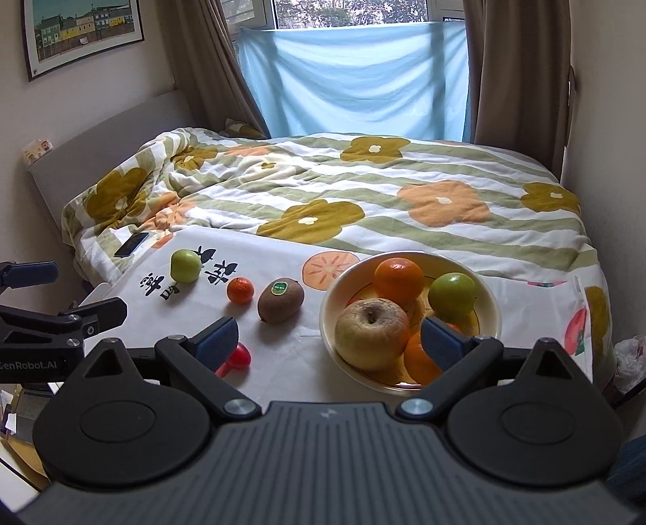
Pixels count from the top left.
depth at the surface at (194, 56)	144 centimetres
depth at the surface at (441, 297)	31 centimetres
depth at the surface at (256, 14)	133 centimetres
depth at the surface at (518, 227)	72 centimetres
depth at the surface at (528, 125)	111 centimetres
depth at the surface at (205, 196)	112 centimetres
